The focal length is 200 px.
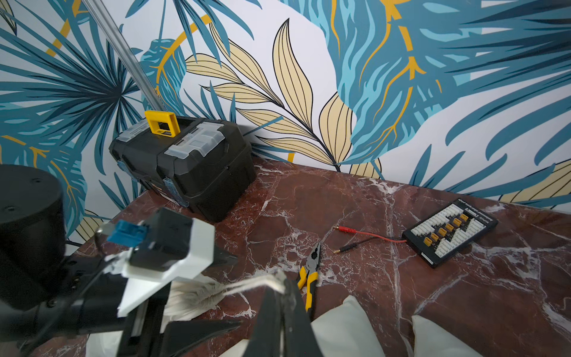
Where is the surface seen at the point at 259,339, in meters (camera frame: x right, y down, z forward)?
(-0.006, 0.047, 0.061)

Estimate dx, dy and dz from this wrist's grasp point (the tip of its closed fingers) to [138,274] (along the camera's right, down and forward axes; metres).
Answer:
(-0.096, 0.011, 0.039)

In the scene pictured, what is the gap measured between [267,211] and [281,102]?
0.262 metres

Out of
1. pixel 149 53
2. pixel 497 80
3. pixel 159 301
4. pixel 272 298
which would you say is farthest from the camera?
pixel 149 53

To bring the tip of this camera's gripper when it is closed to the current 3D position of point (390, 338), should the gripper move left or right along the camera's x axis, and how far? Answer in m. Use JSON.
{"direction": "right", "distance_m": 0.161}

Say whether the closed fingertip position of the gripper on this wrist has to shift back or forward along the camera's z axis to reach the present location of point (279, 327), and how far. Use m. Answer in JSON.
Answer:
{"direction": "back", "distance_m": 0.028}

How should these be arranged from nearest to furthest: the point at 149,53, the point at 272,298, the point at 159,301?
the point at 272,298 → the point at 159,301 → the point at 149,53

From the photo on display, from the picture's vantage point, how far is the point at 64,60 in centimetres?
54.5

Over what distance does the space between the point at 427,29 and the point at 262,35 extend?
0.989 ft

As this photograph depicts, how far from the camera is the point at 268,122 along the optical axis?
572mm

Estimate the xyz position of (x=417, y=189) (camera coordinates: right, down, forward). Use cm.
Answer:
(31.0, 3.0, 45.4)

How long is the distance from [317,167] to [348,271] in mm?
290

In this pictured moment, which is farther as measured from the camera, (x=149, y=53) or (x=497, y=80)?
(x=149, y=53)

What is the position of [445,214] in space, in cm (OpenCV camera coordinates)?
(31.4, 7.0, 38.2)

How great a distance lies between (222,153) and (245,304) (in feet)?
0.988

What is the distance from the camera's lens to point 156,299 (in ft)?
0.586

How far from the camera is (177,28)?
0.516 meters

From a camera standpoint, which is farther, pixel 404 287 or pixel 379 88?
pixel 379 88

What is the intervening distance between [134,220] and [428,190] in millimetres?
795

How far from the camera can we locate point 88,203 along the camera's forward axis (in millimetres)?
635

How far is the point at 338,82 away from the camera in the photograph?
0.421 meters

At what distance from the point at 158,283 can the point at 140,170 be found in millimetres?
522

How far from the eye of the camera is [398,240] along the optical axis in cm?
38.6

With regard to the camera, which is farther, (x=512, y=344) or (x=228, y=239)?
(x=228, y=239)

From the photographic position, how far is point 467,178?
1.372 ft

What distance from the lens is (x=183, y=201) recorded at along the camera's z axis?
0.478 metres

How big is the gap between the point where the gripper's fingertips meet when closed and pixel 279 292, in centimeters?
1.4
